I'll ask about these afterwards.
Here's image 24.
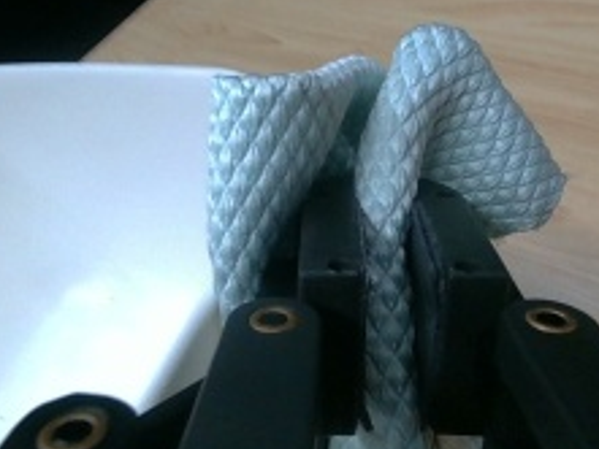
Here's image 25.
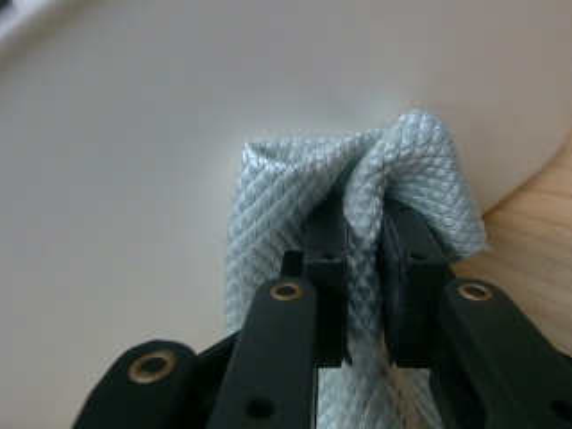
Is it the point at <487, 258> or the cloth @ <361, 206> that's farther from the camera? Of the point at <487, 258> and the cloth @ <361, 206>, the camera is farther from the point at <487, 258>.
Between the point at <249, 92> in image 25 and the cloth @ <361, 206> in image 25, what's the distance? The distance from the point at <249, 92> in image 25 to the cloth @ <361, 206> in image 25 is 1.6 inches.
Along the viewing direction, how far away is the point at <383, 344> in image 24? From where the picture was taken, the point at <383, 344> in image 24 is about 3.4 inches away.
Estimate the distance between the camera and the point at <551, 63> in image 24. Looking through the camera, the point at <551, 63> in image 24 is about 11.4 inches away.
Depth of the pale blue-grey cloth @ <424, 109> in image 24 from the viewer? Relative to the camera, the pale blue-grey cloth @ <424, 109> in image 24 sits at a depth of 3.7 inches.
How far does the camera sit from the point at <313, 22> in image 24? From where the picture was taken, the point at <313, 22> in image 24 is about 16.5 inches away.
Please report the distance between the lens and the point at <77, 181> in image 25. Looking through the camera, the point at <77, 181> in image 25 is about 3.5 inches away.
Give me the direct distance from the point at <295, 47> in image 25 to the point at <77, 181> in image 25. The segment joining the point at <295, 47> in image 25 and the point at <77, 181> in image 25 has a length of 2.5 inches.
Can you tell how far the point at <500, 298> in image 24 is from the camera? Seen from the camera, the point at <500, 298> in image 24 lies at a depth of 2.9 inches.
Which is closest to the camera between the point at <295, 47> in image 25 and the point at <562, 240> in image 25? Of the two, the point at <295, 47> in image 25 and the point at <562, 240> in image 25, the one nearest the camera is the point at <295, 47> in image 25.
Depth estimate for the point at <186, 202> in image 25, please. Relative to the camera, the point at <186, 202> in image 25 sits at a depth of 3.8 inches.
